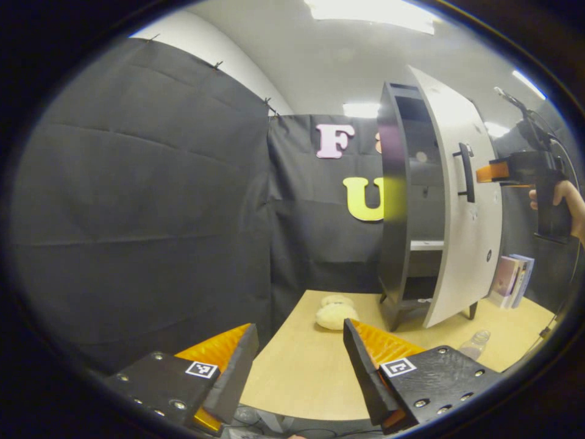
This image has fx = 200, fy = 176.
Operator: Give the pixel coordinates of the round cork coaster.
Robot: I can't see the round cork coaster here.
